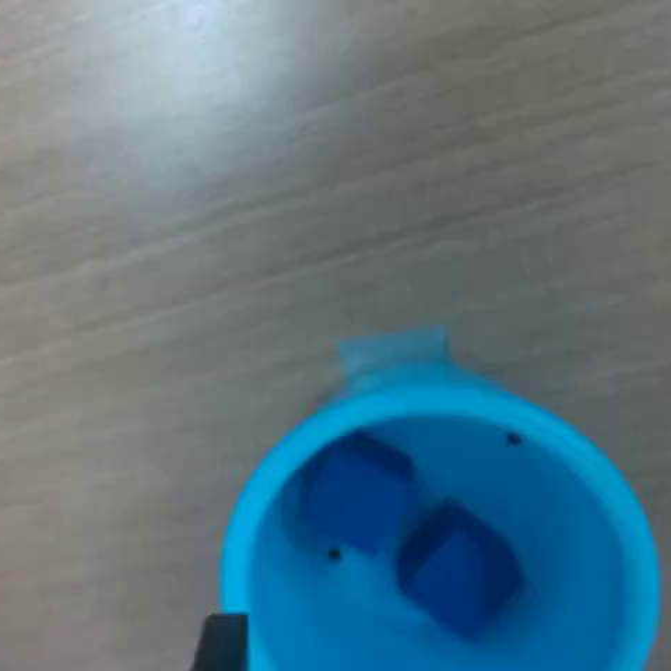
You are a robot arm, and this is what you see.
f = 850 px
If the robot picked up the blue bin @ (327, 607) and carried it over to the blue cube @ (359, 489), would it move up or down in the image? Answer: up
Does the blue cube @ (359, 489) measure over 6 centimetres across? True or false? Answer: false
